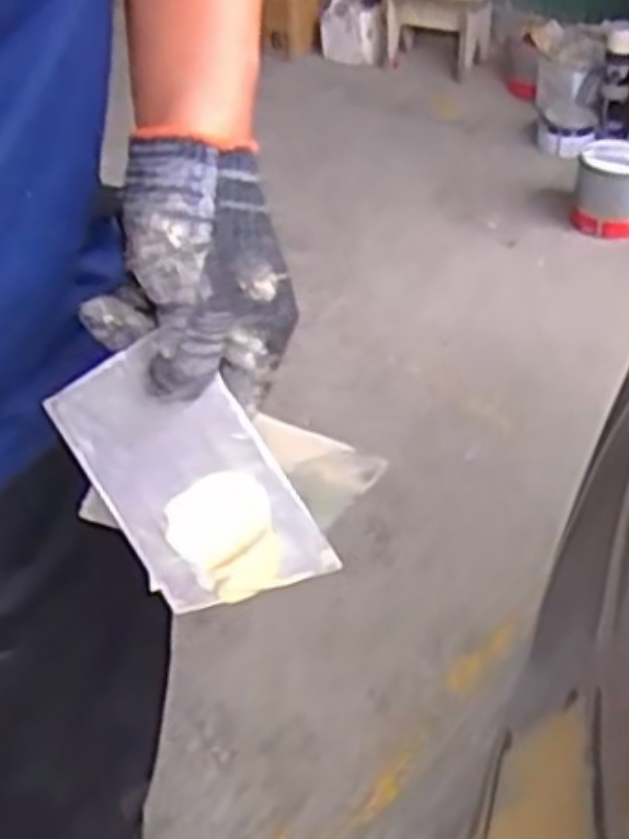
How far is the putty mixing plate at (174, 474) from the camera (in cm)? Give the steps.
Edges: (105, 360), (258, 594)
True size ≈ 12.6 cm
Size in pixels = √((258 - 105)² + (594 - 360)²) = 280 px
Focal length ≈ 1100 px
Distance from the camera = focal length · true size / size in pixels = 1100 · 12.6 / 280 = 49.5 cm
